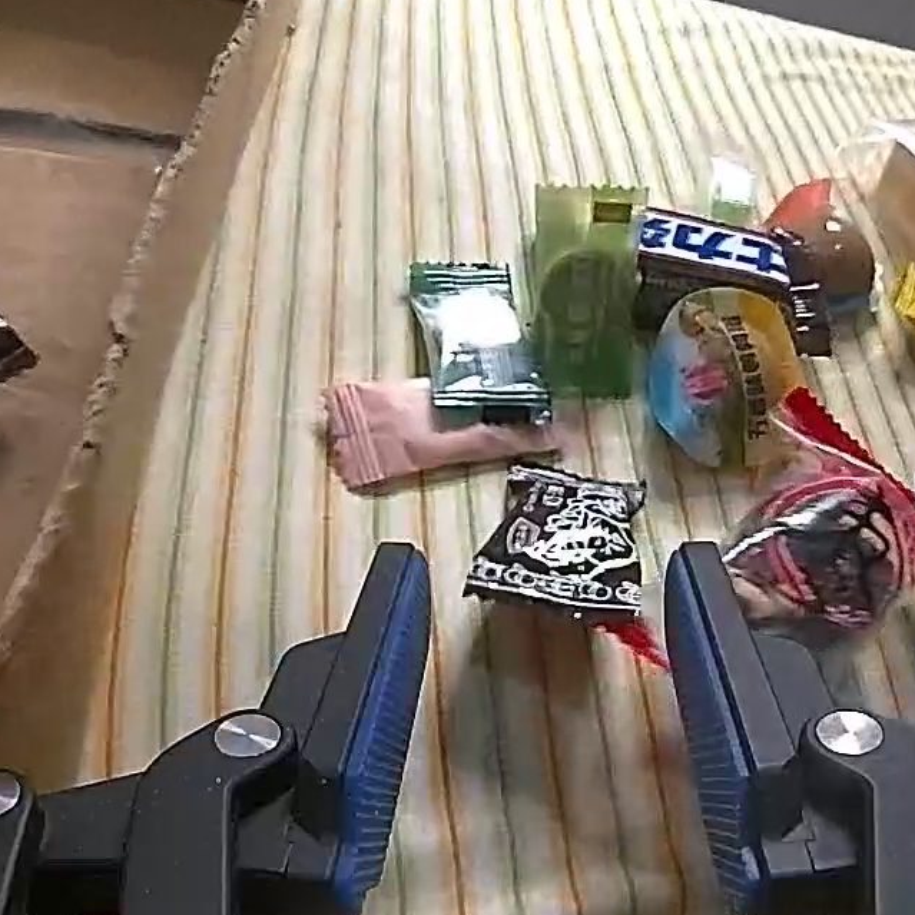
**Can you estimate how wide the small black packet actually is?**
2.5 centimeters

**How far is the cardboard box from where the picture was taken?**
13.8 centimeters

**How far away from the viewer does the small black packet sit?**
15.0 centimeters

